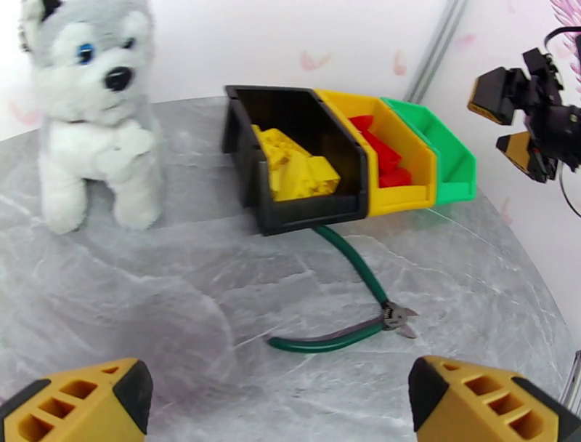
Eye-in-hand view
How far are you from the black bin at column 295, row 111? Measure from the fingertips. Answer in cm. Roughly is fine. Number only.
35
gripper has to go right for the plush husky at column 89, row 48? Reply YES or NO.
NO
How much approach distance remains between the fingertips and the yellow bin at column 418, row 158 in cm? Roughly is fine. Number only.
31
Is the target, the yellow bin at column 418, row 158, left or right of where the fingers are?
right
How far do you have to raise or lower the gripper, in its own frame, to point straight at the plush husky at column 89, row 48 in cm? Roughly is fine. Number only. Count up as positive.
+12
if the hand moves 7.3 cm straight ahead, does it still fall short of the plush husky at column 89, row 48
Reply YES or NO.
YES
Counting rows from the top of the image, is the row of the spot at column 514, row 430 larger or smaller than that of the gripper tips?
larger
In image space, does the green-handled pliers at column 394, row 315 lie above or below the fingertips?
above
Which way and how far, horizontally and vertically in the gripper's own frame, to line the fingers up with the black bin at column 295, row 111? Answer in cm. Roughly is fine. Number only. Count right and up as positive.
+2, +4
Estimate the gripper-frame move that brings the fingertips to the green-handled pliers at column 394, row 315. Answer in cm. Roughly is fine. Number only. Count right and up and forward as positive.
+11, -11, +14
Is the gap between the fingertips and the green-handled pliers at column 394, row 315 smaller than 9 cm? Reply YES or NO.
NO
